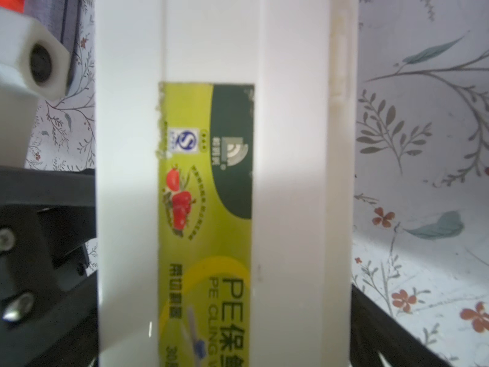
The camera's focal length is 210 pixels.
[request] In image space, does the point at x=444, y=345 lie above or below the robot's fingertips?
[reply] below
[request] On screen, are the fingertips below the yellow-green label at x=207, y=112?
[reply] yes
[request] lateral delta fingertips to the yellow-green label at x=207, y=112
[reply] left: 0.9 cm
